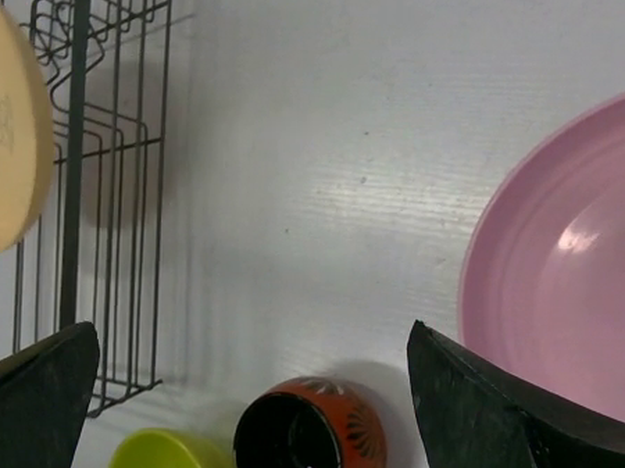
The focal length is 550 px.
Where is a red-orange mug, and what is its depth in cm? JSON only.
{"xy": [309, 439], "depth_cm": 33.7}
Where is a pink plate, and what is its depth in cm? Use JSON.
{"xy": [581, 293], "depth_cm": 25.8}
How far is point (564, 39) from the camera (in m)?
0.272
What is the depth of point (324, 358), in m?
0.348
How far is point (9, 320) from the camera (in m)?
0.596
